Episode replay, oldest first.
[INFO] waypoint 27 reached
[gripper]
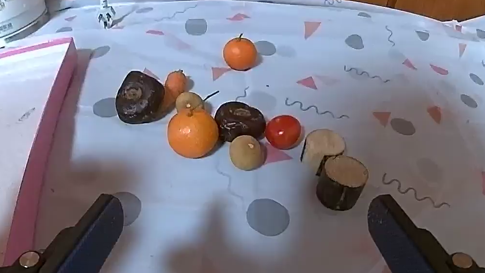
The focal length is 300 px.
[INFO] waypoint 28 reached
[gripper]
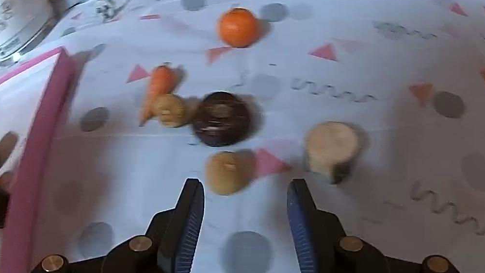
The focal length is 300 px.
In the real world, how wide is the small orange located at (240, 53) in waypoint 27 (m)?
0.040 m
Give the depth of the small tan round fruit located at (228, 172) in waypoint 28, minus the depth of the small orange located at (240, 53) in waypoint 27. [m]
-0.161 m
